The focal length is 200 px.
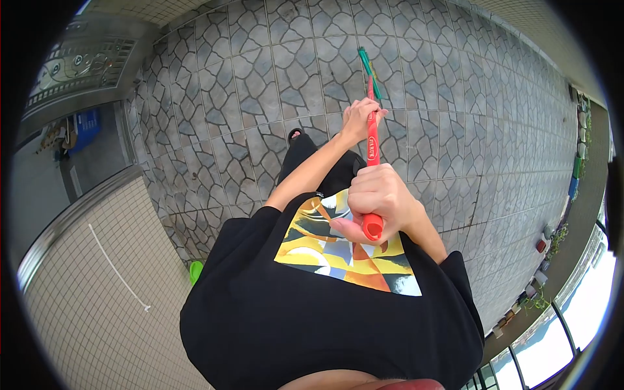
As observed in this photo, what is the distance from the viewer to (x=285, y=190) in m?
0.393

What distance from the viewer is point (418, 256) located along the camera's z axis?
0.958 feet

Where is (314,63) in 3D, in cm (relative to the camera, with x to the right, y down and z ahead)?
(-1.4, -96.5, 109.3)

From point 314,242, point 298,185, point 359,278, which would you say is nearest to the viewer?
point 359,278

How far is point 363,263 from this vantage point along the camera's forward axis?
264 mm

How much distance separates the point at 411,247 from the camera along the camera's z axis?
31.1cm

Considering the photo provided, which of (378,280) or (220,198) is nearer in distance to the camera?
(378,280)

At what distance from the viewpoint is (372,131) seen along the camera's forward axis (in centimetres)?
37.6

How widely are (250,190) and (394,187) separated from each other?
1.456m

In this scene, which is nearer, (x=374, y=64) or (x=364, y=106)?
(x=364, y=106)

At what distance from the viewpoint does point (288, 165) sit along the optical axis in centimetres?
69.8

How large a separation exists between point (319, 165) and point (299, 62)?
1119mm

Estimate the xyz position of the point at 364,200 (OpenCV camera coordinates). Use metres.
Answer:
(0.053, -0.007, 0.216)

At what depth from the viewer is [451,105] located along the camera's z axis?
1181 millimetres

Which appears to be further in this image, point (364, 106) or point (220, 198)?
point (220, 198)

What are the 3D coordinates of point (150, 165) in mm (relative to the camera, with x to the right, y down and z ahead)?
(-1522, -379, 1337)

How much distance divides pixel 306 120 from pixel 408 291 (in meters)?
1.312

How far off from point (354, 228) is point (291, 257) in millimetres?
81

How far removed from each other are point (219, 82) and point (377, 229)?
149.4 cm

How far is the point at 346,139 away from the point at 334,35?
46.30 inches

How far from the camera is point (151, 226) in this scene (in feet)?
4.578

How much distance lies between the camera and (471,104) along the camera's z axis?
1.148 meters

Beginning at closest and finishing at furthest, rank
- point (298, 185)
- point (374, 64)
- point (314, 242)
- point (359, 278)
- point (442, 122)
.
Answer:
point (359, 278), point (314, 242), point (298, 185), point (374, 64), point (442, 122)
